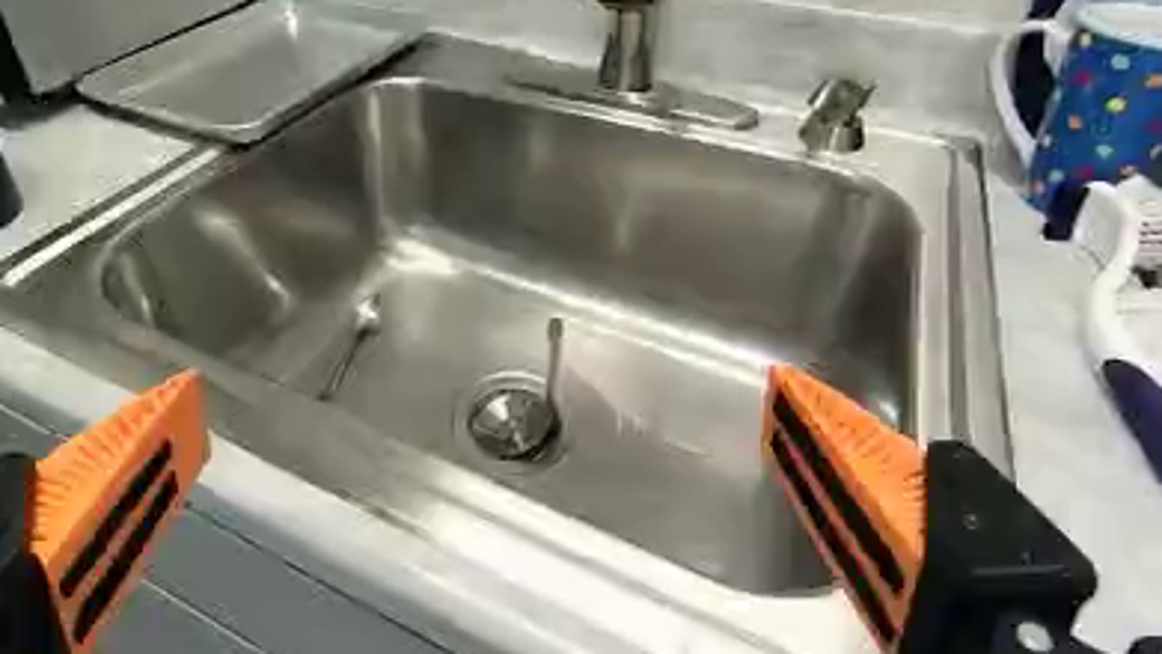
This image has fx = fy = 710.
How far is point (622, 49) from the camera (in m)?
0.651
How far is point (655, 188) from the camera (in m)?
0.667
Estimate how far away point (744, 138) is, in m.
0.629
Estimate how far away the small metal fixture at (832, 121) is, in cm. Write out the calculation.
True size ~ 6.2 cm
Endpoints: (828, 150), (840, 76)
Size in pixels = sqrt((840 - 828)**2 + (150 - 76)**2) = 75 px
Depth = focal length * true size / size in pixels = 710 * 6.2 / 75 = 58.7 cm
